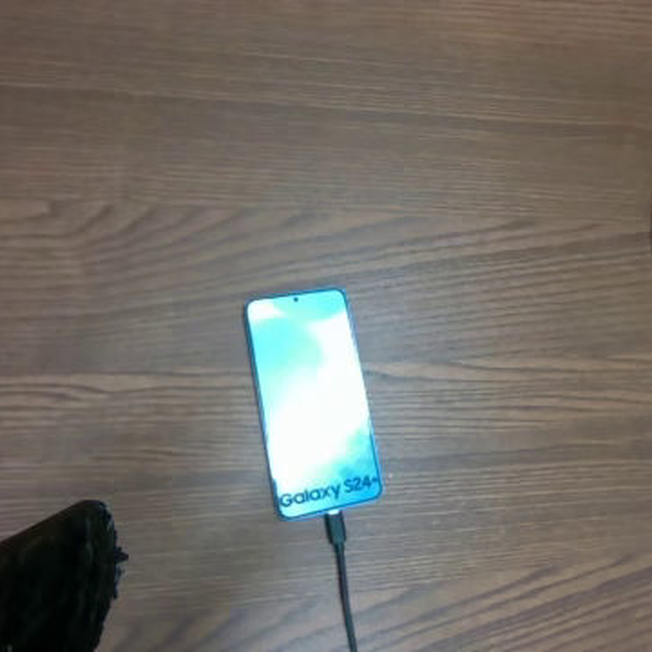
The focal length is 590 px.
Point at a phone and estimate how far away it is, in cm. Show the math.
Location: (301, 334)
Edge pixels: (294, 294), (331, 510)
Apparent size = √((331 - 294)² + (510 - 294)²) = 219 px
True size ≈ 15.6 cm
Depth = focal length · true size / apparent size = 590 · 15.6 / 219 = 42.0 cm
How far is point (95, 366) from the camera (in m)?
0.40
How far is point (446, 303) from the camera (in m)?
0.47
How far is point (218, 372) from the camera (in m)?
0.42
